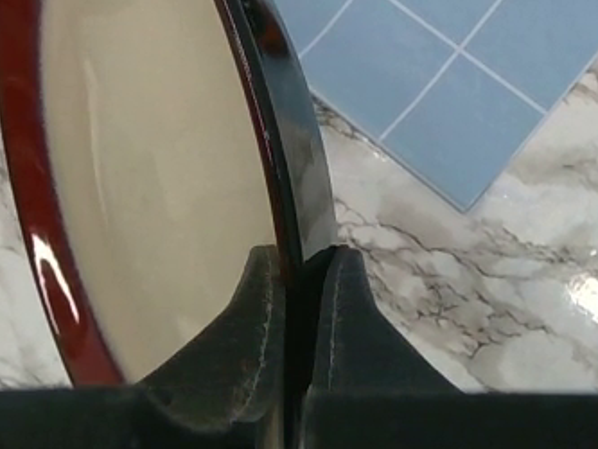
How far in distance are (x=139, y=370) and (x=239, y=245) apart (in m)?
0.09

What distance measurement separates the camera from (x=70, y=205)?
0.903 ft

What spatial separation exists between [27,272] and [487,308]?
1.103 feet

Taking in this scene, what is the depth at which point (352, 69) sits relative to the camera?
1.547 ft

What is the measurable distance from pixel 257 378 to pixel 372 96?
40.0 centimetres

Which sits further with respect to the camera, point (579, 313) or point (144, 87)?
point (579, 313)

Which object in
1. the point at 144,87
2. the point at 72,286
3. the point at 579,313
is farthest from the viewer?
the point at 579,313

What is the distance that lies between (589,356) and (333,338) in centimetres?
37.3

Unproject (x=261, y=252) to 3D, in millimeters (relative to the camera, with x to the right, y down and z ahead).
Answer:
(-7, 5, 140)

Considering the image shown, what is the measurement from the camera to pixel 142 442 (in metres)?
0.04

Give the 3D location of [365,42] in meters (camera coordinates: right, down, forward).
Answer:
(0.045, -0.124, 0.471)

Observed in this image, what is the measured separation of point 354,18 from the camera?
1.554 ft

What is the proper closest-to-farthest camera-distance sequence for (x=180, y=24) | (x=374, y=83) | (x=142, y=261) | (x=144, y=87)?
1. (x=180, y=24)
2. (x=144, y=87)
3. (x=142, y=261)
4. (x=374, y=83)

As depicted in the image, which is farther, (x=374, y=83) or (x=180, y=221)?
(x=374, y=83)

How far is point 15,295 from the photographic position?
54.4cm

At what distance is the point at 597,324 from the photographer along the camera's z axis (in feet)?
1.38

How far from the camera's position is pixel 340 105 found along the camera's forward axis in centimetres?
47.2

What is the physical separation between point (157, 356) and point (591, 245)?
0.951 feet

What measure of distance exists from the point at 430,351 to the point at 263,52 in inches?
14.13

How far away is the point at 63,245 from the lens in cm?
27.9

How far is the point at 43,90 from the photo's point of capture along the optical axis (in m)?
0.26

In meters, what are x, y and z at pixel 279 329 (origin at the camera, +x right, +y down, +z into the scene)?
(-0.003, 0.015, 0.101)

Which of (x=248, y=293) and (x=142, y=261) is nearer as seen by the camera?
(x=248, y=293)
